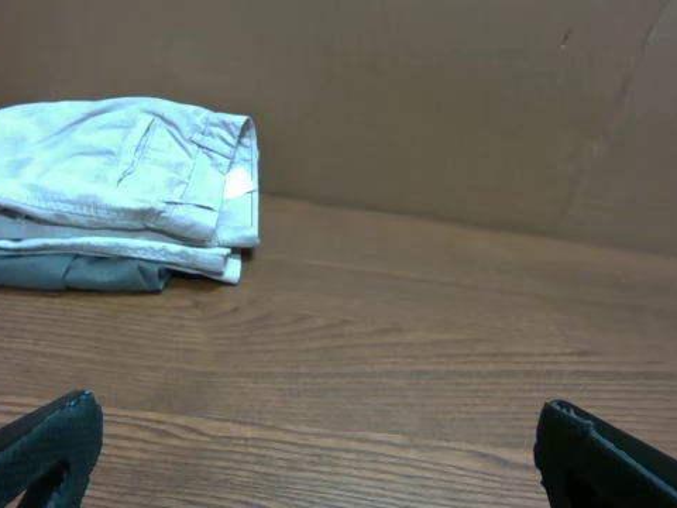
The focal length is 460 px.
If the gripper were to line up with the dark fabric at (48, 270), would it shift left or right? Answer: The answer is left.
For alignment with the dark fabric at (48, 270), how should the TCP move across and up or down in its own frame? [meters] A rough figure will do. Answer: Move 0.22 meters to the left and 0.10 meters down.
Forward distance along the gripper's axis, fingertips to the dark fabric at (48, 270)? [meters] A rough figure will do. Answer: 0.25 meters more.
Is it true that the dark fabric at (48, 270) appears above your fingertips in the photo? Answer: Yes.
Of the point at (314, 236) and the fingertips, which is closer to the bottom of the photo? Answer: The fingertips are closer to the bottom edge than the point at (314, 236).
